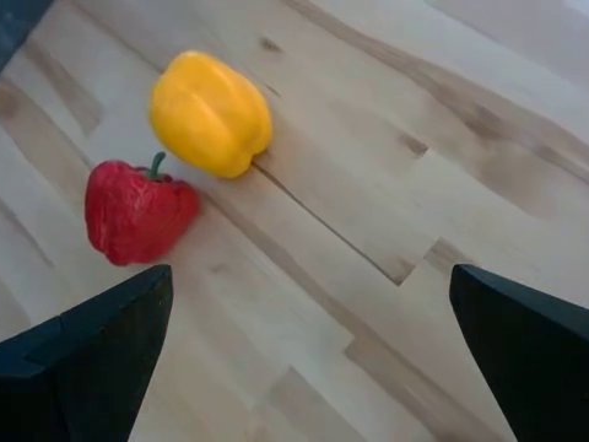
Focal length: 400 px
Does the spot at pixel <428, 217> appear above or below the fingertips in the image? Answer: above
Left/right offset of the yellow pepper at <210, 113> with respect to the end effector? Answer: left 2.2 inches
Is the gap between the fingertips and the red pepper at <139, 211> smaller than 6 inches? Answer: no
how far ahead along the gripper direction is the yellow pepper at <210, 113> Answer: about 6.5 inches
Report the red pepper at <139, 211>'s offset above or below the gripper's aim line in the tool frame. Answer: down 1.2 inches
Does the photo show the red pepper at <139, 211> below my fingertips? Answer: no
